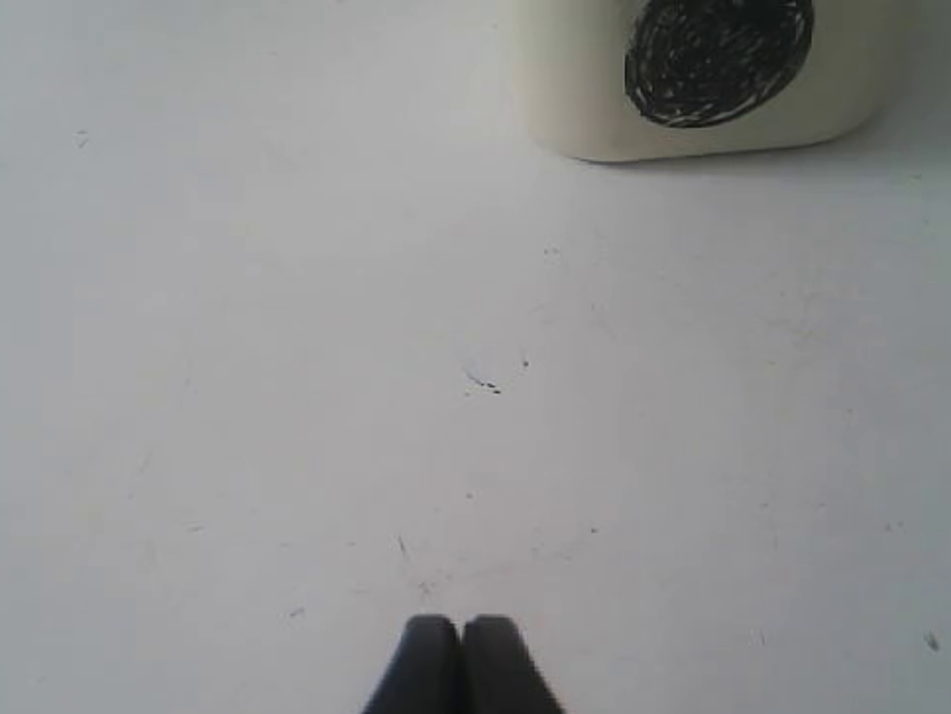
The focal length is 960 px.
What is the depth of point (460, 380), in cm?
32.7
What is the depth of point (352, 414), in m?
0.319
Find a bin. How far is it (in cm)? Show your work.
Pixel: (716, 101)
Edge pixels: (515, 80), (891, 80)
Span in the image = 891 - 515 = 376 px
Physical span ≈ 14.9 cm
Distance from the camera = focal length · physical span / span in the image = 960 · 14.9 / 376 = 38.0 cm
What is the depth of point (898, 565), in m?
0.263
